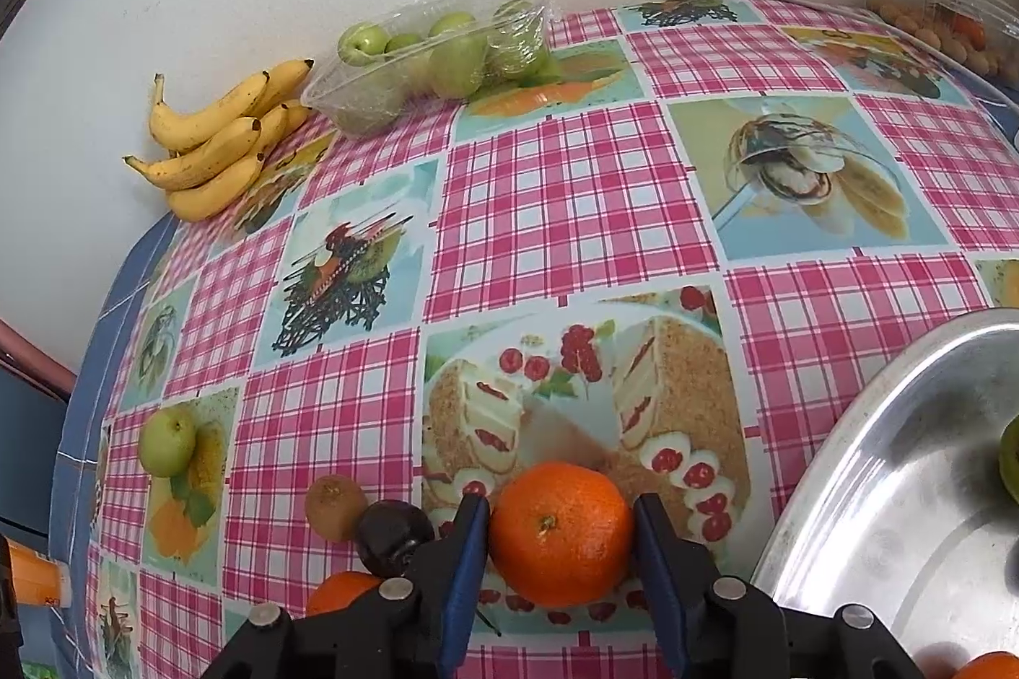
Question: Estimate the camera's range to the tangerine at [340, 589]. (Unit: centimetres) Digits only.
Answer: 11.6

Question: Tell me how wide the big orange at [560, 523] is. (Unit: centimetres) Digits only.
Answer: 3.6

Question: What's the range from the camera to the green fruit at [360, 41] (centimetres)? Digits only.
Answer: 24.0

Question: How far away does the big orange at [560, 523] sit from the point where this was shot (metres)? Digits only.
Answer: 0.102

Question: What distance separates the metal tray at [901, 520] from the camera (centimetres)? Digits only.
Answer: 10.3

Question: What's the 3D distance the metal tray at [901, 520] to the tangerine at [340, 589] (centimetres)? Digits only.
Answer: 17.7

